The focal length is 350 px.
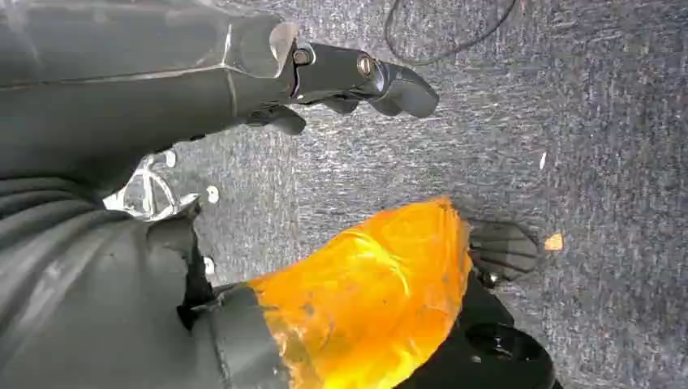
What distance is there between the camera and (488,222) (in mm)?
539

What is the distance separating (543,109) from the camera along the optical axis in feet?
1.605

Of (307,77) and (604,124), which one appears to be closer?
(307,77)

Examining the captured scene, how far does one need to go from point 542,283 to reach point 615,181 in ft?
0.569

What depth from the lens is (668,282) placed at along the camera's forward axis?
44.4 centimetres

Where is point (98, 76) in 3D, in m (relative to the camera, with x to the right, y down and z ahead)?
(-0.065, -0.031, 0.089)

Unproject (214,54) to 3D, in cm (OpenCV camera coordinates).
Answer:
(-4.2, -4.5, 10.8)

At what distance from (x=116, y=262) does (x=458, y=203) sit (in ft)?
1.737

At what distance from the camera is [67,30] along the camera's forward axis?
86 millimetres

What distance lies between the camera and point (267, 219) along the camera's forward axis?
2.500 feet

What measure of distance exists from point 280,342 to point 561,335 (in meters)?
0.555

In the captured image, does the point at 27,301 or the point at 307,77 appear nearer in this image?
the point at 27,301

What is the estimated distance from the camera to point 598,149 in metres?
0.462

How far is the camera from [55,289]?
0.077 meters

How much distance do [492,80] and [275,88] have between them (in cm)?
47.7

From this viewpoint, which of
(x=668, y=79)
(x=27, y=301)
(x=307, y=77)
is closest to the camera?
(x=27, y=301)

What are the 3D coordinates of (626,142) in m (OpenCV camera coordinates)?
(0.360, -0.071, 0.447)

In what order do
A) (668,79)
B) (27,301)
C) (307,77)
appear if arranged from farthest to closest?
1. (668,79)
2. (307,77)
3. (27,301)

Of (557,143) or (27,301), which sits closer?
(27,301)

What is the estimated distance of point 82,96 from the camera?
88 mm

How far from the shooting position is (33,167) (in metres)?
0.088

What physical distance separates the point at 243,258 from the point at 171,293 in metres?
0.758

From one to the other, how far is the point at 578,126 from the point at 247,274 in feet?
2.326
